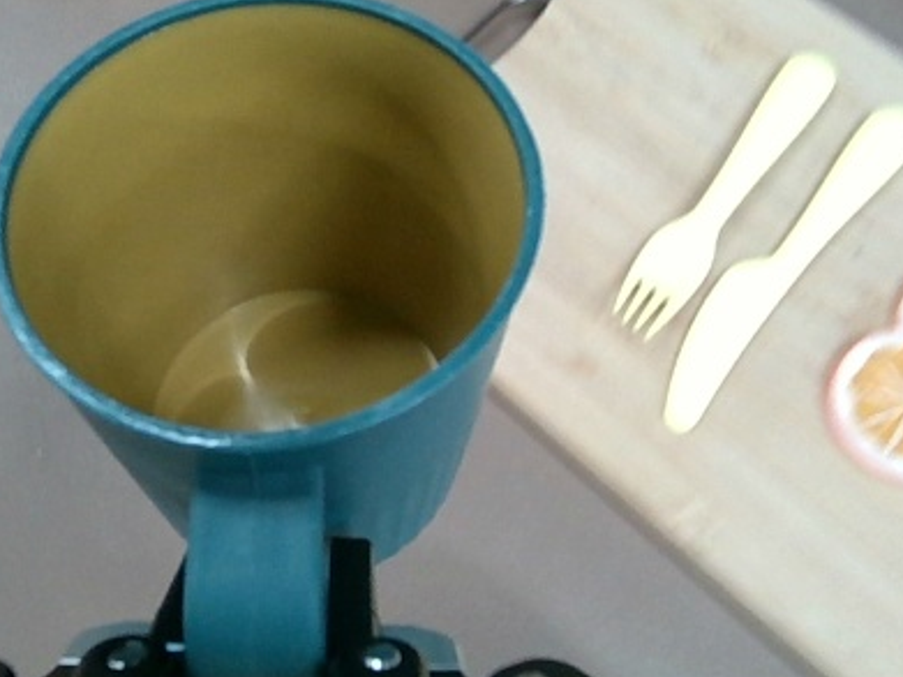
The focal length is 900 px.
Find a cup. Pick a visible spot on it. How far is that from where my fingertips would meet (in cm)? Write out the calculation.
Where the fingertips would meet: pixel (276, 625), depth ≈ 16.4 cm
Cup: pixel (266, 253), depth ≈ 19.7 cm
Forward = object depth - fingertip depth = 19.7 - 16.4 = 3.3 cm
Right of the fingertips ≈ -0.4 cm
Down from the fingertips ≈ -7.0 cm
Straight-line distance = sqrt(forward^2 + right^2 + down^2) = sqrt(3.3^2 + (-0.4)^2 + (-7.0)^2) = 7.7 cm
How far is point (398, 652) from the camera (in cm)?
11.9
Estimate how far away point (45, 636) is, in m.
0.332
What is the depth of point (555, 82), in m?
0.396
